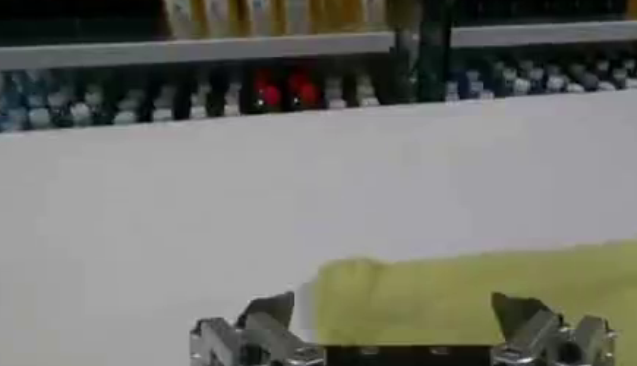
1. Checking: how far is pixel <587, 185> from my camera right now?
about 13.9 inches
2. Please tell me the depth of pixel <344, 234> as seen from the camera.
about 12.5 inches
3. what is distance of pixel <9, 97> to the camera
about 44.1 inches
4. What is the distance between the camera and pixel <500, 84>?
about 43.4 inches
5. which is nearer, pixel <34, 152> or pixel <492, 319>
pixel <492, 319>
